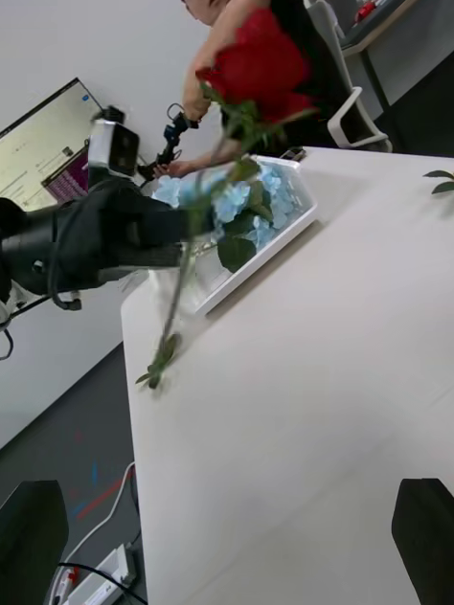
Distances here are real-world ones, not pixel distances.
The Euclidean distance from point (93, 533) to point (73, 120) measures 6.8ft.
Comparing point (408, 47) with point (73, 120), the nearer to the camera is point (73, 120).
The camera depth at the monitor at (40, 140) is 6.4ft.
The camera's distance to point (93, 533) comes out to 5.4ft.
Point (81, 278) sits 1.1ft from the camera.
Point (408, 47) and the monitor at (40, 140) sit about 7.8ft from each other.
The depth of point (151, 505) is 1.7ft.
